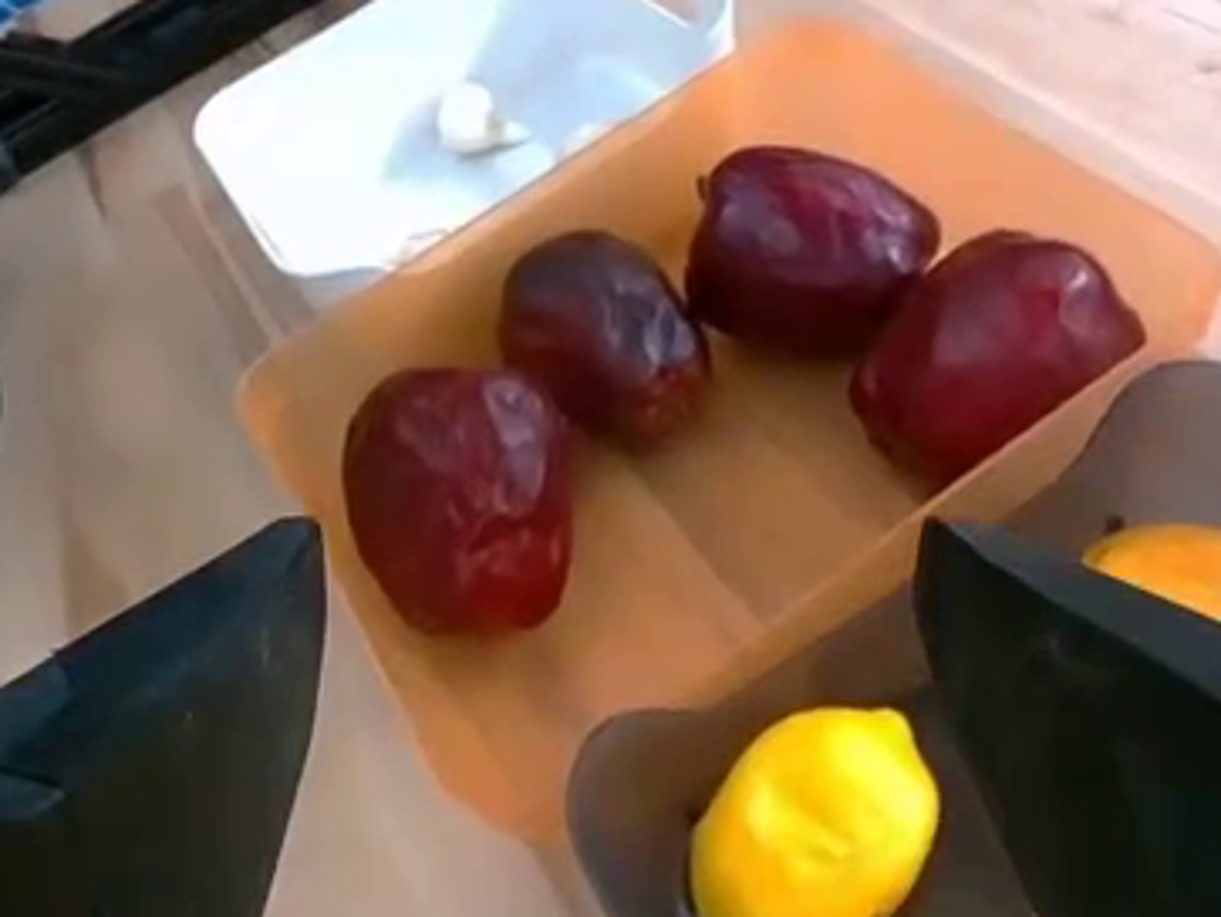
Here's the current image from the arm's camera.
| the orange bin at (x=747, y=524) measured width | 26.2 cm |
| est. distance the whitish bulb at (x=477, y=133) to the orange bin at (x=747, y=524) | 22.5 cm |
